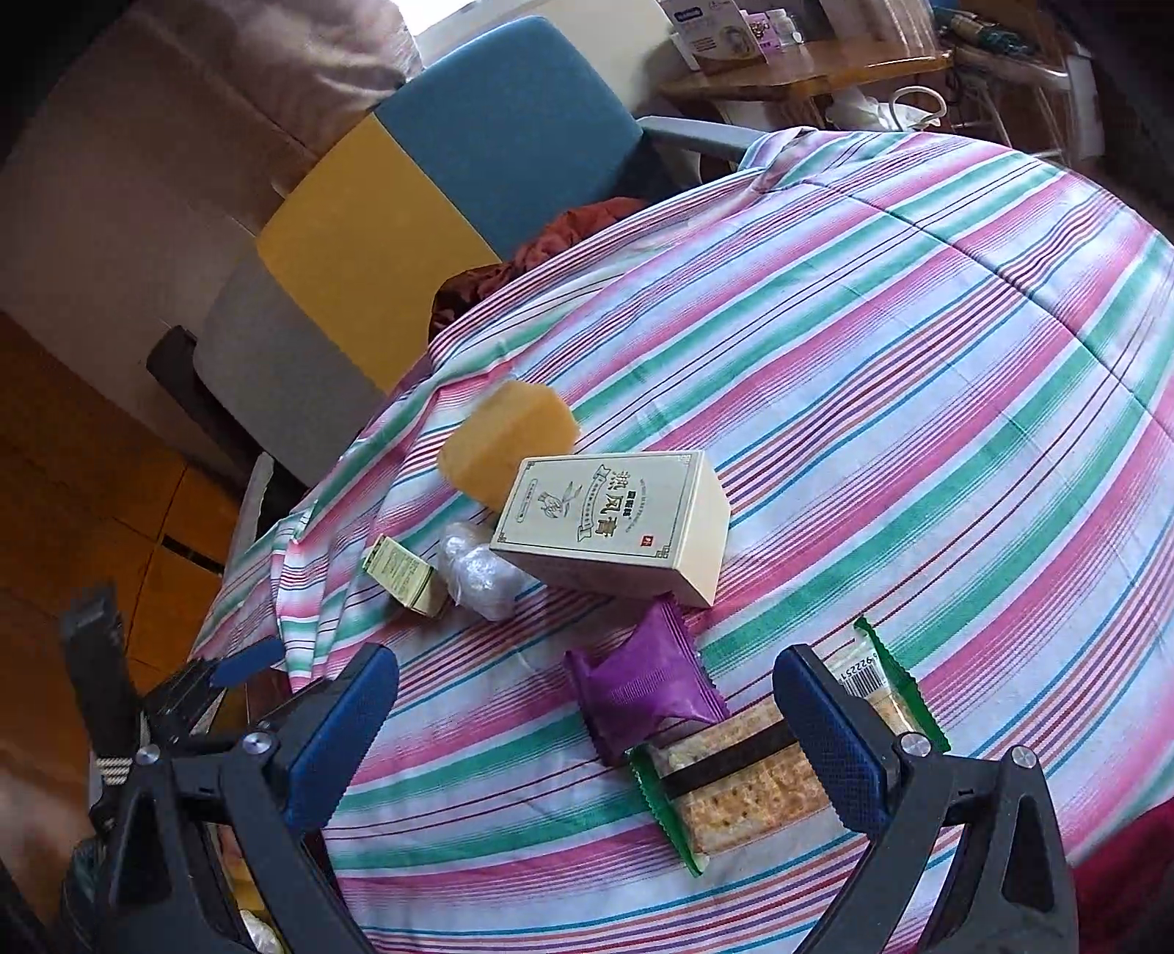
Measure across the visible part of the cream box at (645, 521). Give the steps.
True size ≈ 10.2 cm
Edges: (507, 501), (726, 533)
Apparent size = √((726 - 507)² + (533 - 501)²) = 221 px
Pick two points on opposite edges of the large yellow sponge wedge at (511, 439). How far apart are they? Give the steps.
True size ≈ 7.9 cm
Edges: (457, 489), (558, 397)
Apparent size = √((558 - 457)² + (489 - 397)²) = 137 px
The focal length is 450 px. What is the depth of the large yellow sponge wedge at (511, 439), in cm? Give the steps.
Distance from the camera = focal length × true size / apparent size = 450 × 7.9 / 137 = 25.9 cm
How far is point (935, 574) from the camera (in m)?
0.140
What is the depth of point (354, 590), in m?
0.323
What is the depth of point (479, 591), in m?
0.219
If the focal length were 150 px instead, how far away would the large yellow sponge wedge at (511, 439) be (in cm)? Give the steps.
Distance from the camera = focal length × true size / apparent size = 150 × 7.9 / 137 = 8.6 cm
